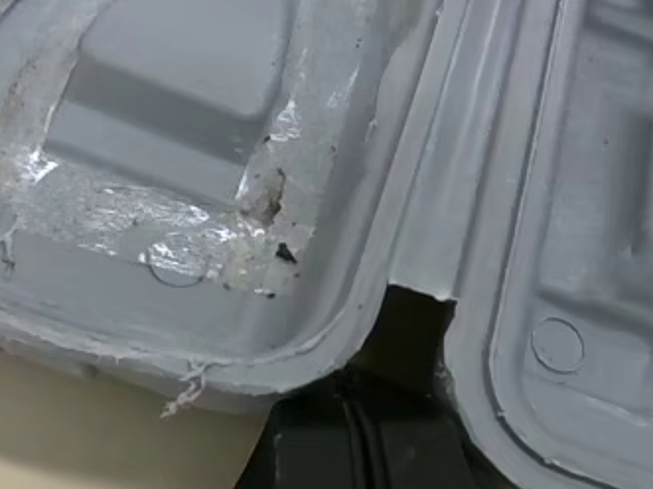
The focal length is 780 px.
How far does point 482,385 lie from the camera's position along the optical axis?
0.08 meters

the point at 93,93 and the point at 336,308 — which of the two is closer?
the point at 336,308

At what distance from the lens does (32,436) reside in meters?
0.10

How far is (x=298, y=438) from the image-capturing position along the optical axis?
0.07m

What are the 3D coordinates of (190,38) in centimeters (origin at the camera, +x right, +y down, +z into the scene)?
(-1.9, -2.9, 11.1)

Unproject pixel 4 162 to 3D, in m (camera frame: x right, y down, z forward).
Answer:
(-0.042, -0.011, 0.100)

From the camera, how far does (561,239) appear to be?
0.11 m

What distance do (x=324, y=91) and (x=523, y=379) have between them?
50 millimetres

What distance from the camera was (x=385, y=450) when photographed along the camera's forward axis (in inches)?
2.73

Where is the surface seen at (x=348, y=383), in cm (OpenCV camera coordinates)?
(0.2, 1.5, 8.4)

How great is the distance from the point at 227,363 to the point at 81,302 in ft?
0.08

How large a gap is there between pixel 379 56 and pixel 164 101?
32 mm

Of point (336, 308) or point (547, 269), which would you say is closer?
point (336, 308)

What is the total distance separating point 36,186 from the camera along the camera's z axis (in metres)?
0.10

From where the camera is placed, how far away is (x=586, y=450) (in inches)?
3.24

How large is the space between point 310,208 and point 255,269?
0.01 m

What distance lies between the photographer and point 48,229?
97 millimetres

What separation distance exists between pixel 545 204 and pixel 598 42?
0.166ft

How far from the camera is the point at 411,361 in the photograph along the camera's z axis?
85 mm

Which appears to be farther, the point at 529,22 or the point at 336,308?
the point at 529,22
